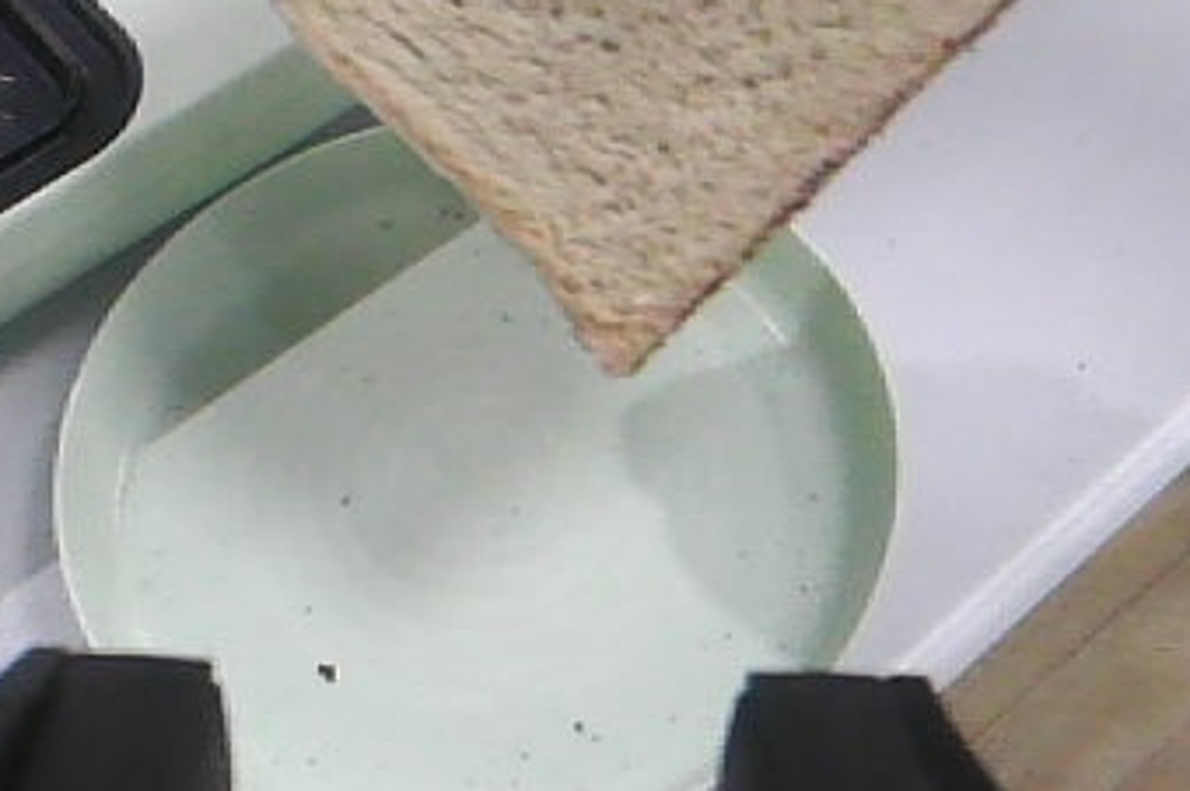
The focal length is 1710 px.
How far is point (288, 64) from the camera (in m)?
0.394
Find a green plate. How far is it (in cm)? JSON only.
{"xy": [484, 575], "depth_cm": 37.6}
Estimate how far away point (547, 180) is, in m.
0.280
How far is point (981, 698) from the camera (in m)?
1.159
